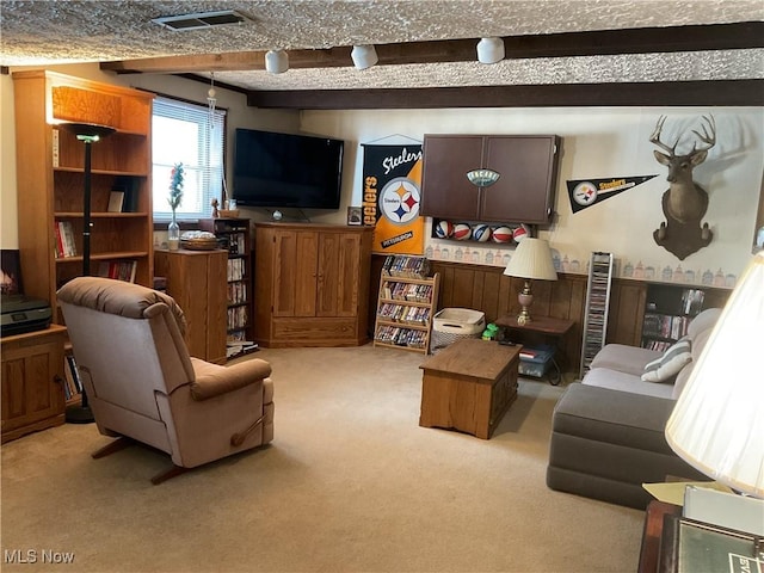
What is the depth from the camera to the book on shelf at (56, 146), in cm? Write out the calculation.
Opposite edges: (55, 128), (55, 168)
Actual size parallel to the image plane ≈ 25.4 cm
Size in pixels = 168 − 128 = 40 px
Focal length ≈ 580 px
Depth = focal length × actual size / size in pixels = 580 × 25.4 / 40 = 368.3 cm
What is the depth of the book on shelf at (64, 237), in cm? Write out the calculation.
Opposite edges: (64, 221), (66, 258)
Actual size parallel to the image plane ≈ 25.5 cm
Size in pixels = √((66 − 64)² + (258 − 221)²) = 37 px
Depth = focal length × actual size / size in pixels = 580 × 25.5 / 37 = 399.7 cm
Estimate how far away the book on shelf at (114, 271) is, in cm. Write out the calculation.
Opposite edges: (98, 266), (136, 272)
Actual size parallel to the image plane ≈ 29.6 cm
Size in pixels = √((136 − 98)² + (272 − 266)²) = 38 px
Depth = focal length × actual size / size in pixels = 580 × 29.6 / 38 = 451.8 cm
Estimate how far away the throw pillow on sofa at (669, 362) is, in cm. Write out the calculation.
Opposite edges: (642, 380), (691, 343)
Actual size parallel to the image plane ≈ 39.4 cm
Size in pixels = √((691 − 642)² + (380 − 343)²) = 61 px
Depth = focal length × actual size / size in pixels = 580 × 39.4 / 61 = 374.6 cm
